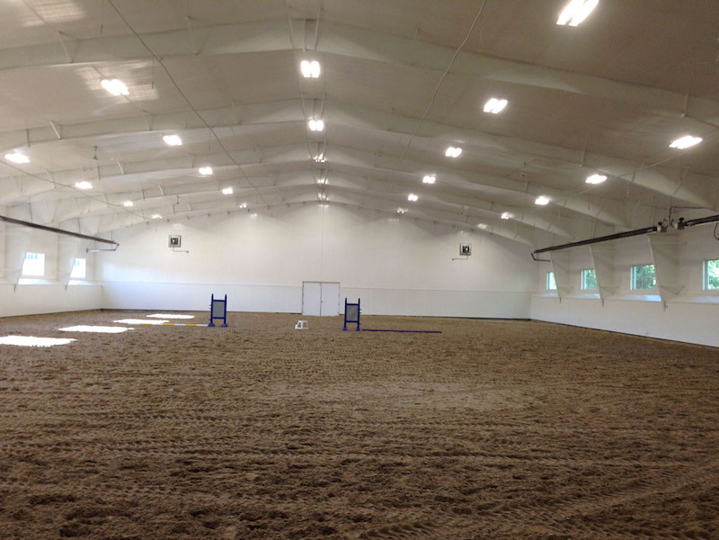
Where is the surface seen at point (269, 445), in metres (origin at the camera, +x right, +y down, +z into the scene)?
(-0.87, 1.69, 4.26)

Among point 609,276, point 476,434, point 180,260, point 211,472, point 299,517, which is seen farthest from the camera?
point 180,260

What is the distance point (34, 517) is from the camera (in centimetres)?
283

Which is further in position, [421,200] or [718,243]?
[421,200]

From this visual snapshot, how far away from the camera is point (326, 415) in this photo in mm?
5352

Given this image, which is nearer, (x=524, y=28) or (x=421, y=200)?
(x=524, y=28)

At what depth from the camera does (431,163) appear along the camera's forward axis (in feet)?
55.1

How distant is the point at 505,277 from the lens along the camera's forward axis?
26922 millimetres

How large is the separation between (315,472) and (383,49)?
8.46 meters

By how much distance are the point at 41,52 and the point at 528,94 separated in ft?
33.4

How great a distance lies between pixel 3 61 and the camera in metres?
8.73

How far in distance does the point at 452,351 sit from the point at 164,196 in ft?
49.8

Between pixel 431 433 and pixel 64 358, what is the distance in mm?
7811

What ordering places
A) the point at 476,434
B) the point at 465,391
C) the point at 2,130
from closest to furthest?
the point at 476,434 < the point at 465,391 < the point at 2,130

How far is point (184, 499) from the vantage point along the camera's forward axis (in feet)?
10.3

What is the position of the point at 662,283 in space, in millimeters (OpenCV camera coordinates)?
(11562, 497, 16859)

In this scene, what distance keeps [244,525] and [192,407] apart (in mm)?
3077

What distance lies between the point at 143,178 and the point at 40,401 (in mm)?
14311

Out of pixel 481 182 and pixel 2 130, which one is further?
pixel 481 182

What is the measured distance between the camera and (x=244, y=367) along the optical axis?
8.43 m

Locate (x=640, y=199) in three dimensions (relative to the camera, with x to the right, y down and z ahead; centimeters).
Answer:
(1042, -262, 1641)

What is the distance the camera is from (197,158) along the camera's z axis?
16438mm

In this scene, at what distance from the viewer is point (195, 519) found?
9.41 ft
